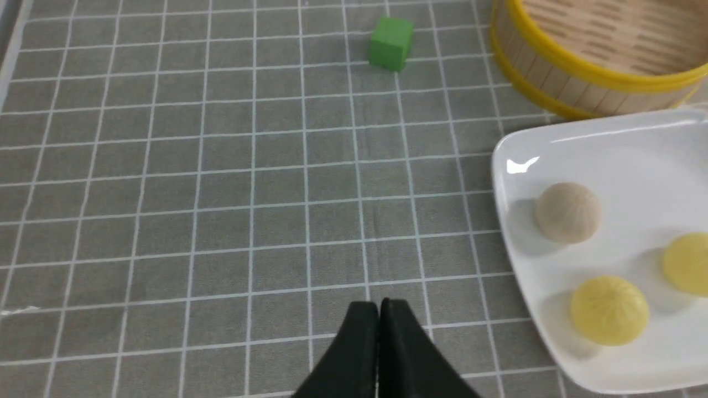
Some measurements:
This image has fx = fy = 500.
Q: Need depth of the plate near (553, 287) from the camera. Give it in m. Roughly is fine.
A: 0.42
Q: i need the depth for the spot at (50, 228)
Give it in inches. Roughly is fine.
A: 17
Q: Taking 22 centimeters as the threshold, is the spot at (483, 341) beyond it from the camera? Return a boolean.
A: true
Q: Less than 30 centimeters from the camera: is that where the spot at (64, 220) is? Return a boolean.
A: false
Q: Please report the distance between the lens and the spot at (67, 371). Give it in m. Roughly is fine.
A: 0.38
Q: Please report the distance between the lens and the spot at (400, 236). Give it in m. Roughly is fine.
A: 0.45
